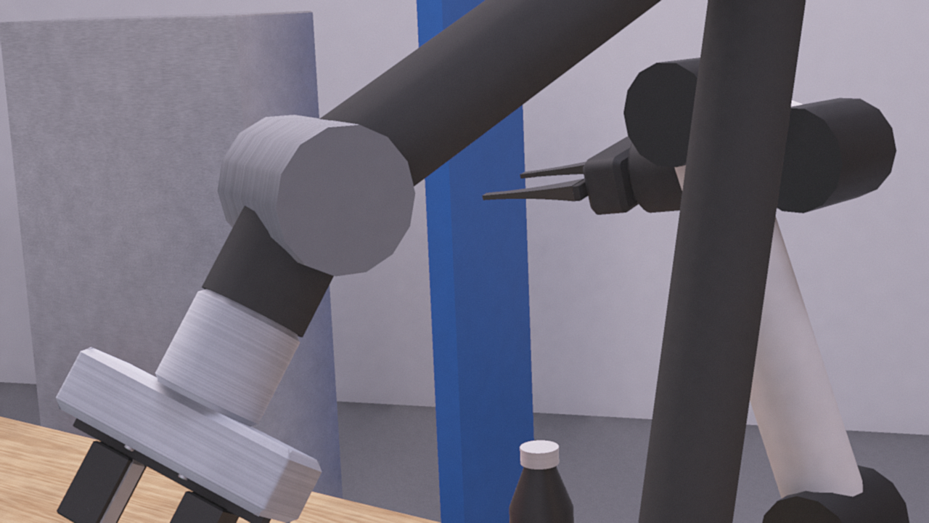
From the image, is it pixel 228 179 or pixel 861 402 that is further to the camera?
pixel 861 402

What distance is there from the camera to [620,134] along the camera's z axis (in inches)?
175.22

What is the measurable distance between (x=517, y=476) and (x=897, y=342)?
134.6 cm

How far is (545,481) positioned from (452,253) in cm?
239.3

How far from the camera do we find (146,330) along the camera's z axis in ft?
11.606

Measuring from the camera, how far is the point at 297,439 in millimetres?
3442

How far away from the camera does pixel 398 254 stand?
15.657ft

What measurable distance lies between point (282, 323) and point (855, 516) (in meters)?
0.499

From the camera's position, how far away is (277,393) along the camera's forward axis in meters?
3.369

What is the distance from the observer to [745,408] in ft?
2.793

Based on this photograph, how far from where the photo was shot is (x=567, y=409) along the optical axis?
4.692 m

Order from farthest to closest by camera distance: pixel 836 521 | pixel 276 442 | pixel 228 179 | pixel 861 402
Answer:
pixel 861 402
pixel 836 521
pixel 228 179
pixel 276 442

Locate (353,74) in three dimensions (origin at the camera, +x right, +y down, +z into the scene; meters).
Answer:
(-0.375, -0.628, 4.693)

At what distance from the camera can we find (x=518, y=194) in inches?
45.14

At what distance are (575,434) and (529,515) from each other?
3447mm

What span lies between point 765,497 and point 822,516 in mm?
2978

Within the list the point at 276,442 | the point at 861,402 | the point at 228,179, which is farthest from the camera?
the point at 861,402

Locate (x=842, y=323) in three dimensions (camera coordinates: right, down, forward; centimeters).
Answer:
(118.0, 19.3, 435.1)

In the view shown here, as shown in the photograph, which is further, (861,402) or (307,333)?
(861,402)

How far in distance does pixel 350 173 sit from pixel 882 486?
1.792ft

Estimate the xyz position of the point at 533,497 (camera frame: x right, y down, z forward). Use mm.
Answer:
(53, 181, 1076)

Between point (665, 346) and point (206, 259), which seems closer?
point (665, 346)

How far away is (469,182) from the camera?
349.4 centimetres
